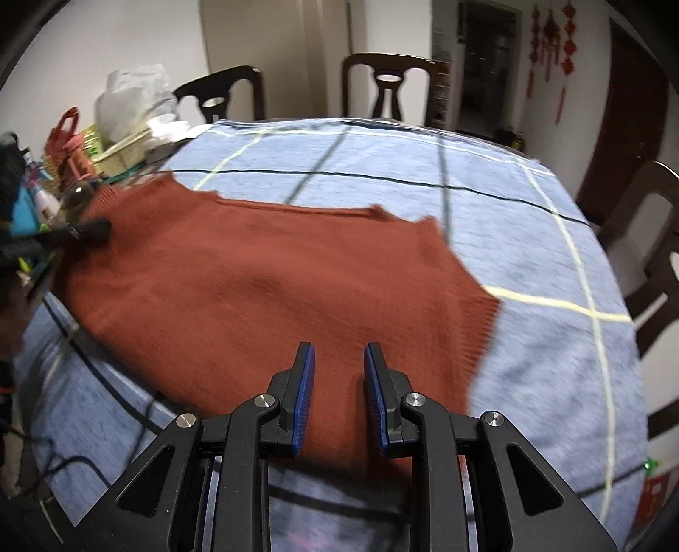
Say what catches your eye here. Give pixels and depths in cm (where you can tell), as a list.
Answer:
- black cable (85, 458)
- red bag (63, 136)
- blue checked tablecloth (424, 153): 33.9 cm
- rust-red knitted sweater (263, 280): 16.4 cm

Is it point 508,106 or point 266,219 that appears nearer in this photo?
point 266,219

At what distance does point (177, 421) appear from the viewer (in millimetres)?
62

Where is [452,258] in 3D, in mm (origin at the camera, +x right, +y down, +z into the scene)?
(82, -19, 173)

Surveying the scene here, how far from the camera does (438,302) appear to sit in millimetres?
147

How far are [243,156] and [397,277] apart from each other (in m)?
0.34

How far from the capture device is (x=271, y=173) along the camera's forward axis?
1.044ft

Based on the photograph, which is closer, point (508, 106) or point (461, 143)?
point (461, 143)

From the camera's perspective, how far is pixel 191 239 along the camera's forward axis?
0.21m

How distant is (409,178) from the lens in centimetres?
29.0

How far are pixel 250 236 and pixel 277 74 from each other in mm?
1113

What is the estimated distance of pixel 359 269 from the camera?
0.17 m

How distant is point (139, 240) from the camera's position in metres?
0.20

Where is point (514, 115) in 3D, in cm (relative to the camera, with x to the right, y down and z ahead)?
(218.3, -208.7, 213.1)

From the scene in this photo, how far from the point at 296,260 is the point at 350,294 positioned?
0.165 feet

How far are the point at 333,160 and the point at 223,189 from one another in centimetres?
15.2

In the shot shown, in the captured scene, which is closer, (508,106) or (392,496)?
(392,496)

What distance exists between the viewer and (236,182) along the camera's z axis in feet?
1.02
